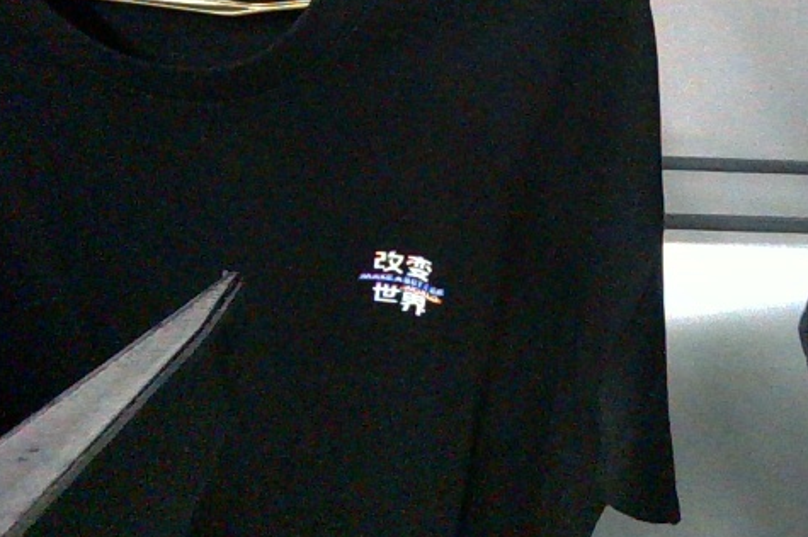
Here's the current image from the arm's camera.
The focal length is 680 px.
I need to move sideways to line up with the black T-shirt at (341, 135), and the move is 6.5 cm to the left.
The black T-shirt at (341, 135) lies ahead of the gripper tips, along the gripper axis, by 20.8 cm.
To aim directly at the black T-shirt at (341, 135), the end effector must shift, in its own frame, down.
